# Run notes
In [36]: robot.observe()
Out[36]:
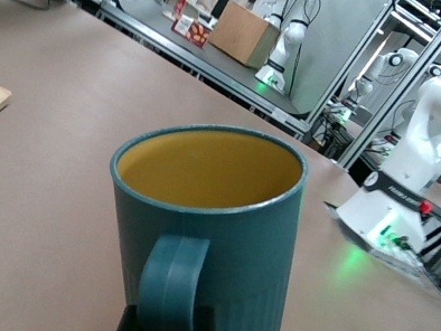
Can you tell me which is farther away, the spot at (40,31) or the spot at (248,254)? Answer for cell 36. the spot at (40,31)
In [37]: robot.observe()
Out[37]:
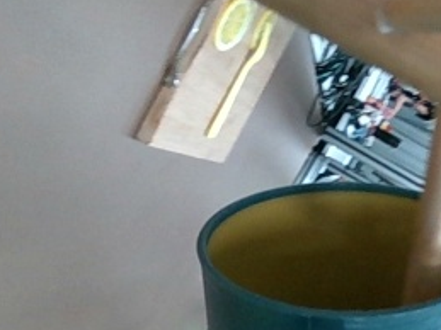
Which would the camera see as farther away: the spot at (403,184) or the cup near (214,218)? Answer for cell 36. the spot at (403,184)
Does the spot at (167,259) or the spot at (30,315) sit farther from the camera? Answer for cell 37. the spot at (167,259)
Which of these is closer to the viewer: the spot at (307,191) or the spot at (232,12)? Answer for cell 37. the spot at (307,191)
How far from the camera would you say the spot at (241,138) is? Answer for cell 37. 43.6 inches
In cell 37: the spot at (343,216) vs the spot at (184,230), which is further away the spot at (184,230)
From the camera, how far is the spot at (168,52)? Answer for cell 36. 78.7 inches
